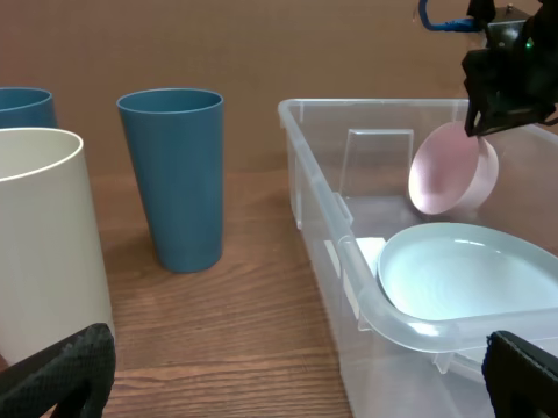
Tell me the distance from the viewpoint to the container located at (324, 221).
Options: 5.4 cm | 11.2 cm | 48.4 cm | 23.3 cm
23.3 cm

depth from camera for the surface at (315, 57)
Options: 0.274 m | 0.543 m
0.543 m

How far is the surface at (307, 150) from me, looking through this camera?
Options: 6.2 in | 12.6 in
12.6 in

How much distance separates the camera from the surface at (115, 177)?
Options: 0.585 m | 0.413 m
0.585 m

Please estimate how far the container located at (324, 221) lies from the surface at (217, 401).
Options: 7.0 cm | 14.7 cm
14.7 cm

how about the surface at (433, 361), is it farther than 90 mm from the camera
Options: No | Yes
Yes

